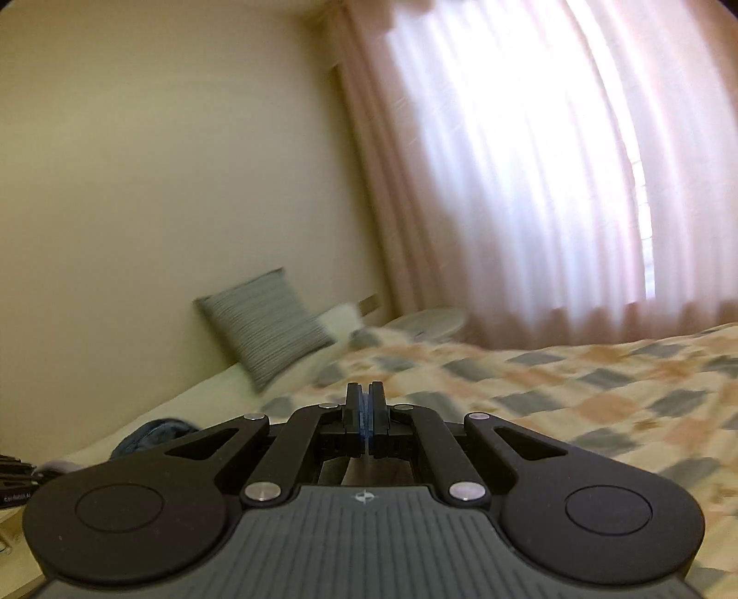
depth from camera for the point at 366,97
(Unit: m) 1.795
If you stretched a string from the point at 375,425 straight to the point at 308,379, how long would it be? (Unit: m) 1.236
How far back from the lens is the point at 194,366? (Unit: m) 1.184
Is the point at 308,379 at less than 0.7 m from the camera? No.
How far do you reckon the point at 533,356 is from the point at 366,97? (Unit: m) 1.710
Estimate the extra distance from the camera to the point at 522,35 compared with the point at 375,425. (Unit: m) 1.061
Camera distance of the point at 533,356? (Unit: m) 1.111
